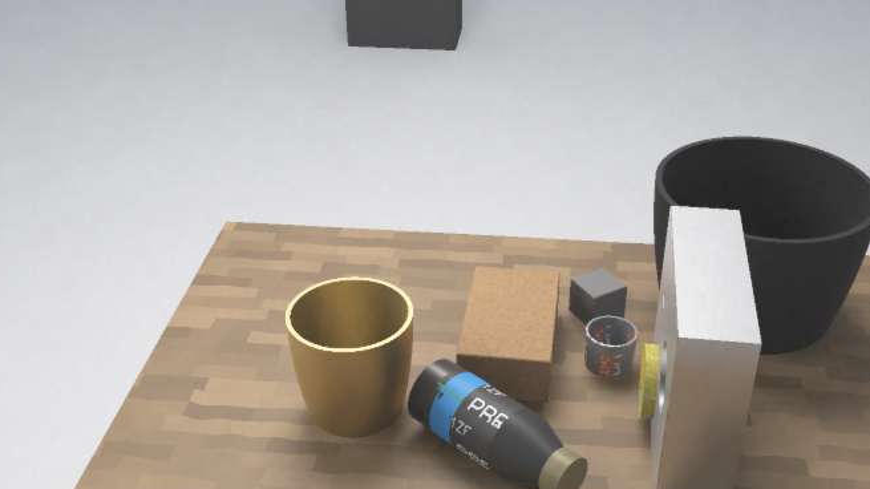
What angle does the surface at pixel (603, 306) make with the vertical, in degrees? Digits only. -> 0
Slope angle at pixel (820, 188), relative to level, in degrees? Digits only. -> 85
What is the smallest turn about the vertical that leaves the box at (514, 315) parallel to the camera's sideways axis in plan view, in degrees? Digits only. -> 81
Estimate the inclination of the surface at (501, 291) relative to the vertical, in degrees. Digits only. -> 90
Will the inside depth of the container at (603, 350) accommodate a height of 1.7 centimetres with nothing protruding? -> yes
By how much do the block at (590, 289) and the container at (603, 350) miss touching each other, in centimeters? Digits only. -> 2.0
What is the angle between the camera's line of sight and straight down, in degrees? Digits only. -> 58
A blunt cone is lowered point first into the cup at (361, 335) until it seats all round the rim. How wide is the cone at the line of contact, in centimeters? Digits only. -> 7.5
